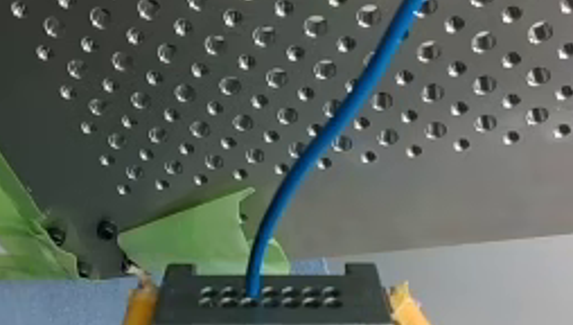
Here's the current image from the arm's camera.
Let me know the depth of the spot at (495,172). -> about 31.4 centimetres
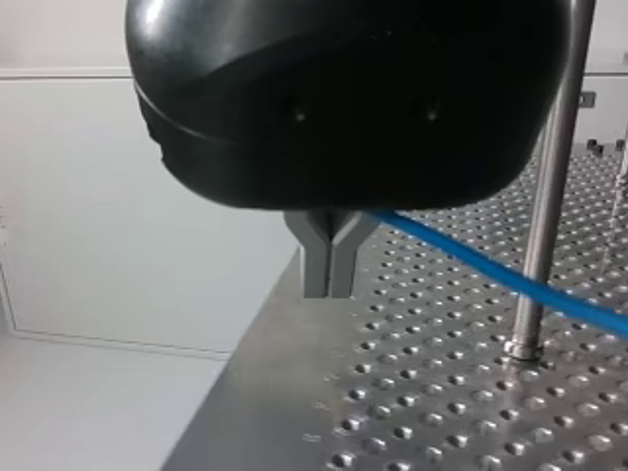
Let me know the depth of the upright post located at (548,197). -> about 25.2 centimetres
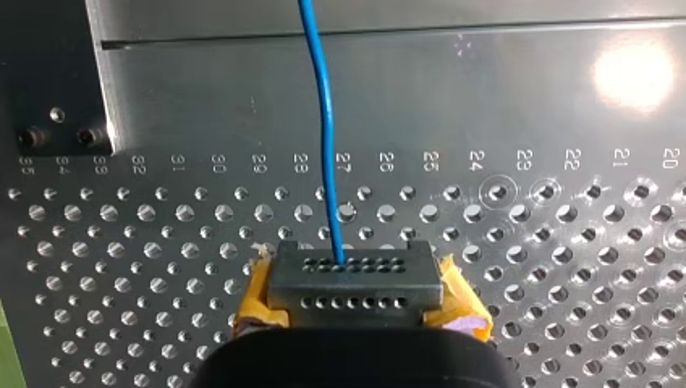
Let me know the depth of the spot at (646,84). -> about 19.9 centimetres
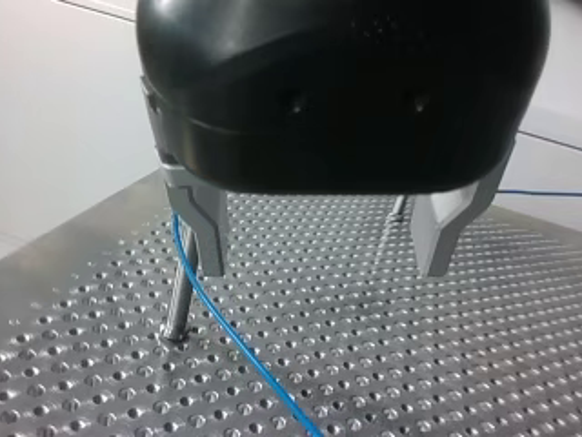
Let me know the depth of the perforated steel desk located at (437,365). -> about 38.4 centimetres
